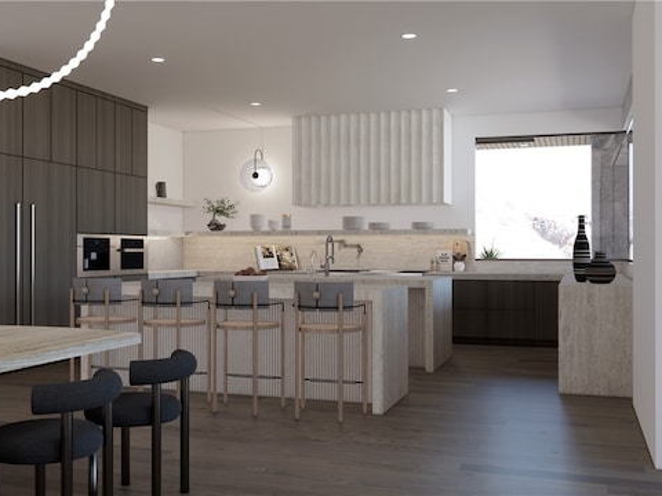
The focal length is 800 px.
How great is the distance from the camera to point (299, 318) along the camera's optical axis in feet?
18.6

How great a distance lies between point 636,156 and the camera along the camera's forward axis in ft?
16.6

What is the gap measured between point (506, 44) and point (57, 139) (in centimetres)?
414

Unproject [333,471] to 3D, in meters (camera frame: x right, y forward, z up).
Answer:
(0.01, 3.96, -1.11)

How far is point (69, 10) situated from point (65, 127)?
7.60 ft

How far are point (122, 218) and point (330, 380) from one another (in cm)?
383

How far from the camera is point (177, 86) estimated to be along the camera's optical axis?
310 inches

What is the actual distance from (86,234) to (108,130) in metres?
1.17

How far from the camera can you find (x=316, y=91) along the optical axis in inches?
322

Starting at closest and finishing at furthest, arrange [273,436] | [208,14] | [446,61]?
[273,436] → [208,14] → [446,61]

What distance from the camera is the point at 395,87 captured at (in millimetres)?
7993

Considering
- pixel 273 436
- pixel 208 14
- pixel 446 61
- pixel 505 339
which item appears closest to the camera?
pixel 273 436

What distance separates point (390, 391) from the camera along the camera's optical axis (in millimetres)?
5537

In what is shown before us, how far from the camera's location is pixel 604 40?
6.39 meters

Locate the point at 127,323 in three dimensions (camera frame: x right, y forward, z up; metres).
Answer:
(-1.53, 5.94, -0.57)

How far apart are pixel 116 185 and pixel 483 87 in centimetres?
393

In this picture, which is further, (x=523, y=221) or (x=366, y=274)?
(x=523, y=221)

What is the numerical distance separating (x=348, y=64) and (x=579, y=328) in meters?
2.97

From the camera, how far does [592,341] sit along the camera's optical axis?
19.6 ft

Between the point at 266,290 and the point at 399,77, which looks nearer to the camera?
the point at 266,290

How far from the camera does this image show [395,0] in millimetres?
5338

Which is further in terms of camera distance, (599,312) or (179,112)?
(179,112)

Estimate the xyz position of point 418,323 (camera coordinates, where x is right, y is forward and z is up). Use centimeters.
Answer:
(78, 721, -67)
